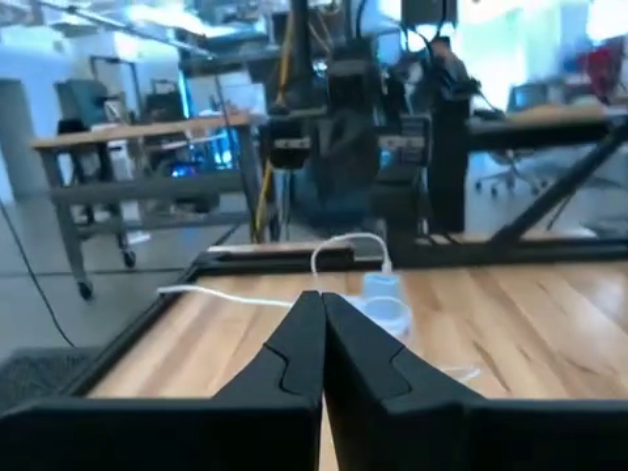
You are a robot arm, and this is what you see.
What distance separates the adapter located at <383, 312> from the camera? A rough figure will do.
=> 49cm
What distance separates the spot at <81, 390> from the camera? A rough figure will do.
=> 45cm
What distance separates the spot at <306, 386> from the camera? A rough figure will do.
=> 6cm
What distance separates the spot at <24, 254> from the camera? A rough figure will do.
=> 353cm
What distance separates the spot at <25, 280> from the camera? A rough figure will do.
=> 309cm
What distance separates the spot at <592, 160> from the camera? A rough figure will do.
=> 65cm
